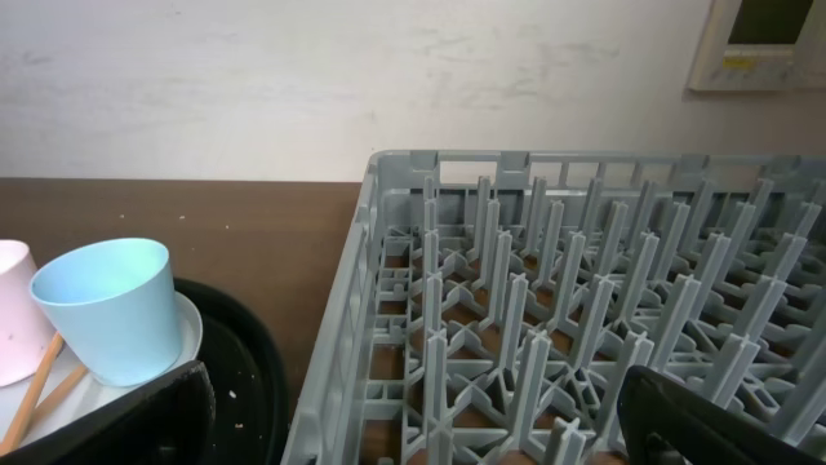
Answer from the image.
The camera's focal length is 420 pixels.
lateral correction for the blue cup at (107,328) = Left 18.7cm.
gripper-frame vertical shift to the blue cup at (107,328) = Down 9.0cm.
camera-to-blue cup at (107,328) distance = 25.6cm.
